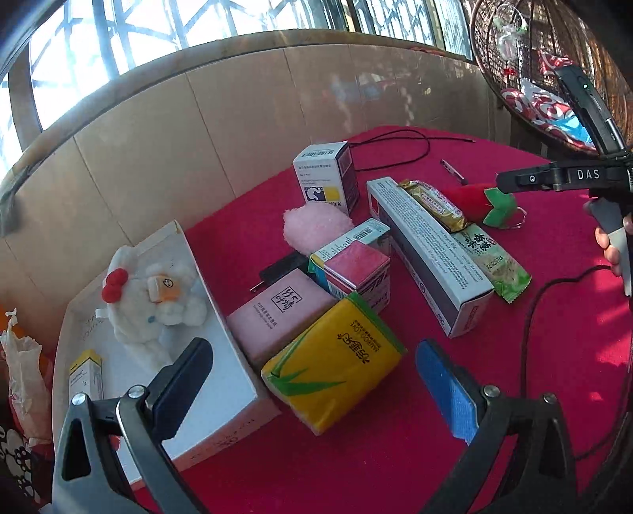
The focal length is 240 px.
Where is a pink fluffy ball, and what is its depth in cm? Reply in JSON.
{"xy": [317, 227], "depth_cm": 21.1}
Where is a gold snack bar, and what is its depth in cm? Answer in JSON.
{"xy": [433, 204], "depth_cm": 21.2}
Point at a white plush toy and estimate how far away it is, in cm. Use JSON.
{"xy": [152, 295], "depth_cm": 17.2}
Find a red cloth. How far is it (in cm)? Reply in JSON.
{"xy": [356, 467], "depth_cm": 10.6}
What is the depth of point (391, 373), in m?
0.145
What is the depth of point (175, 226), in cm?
31.2
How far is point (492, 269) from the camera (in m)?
0.165
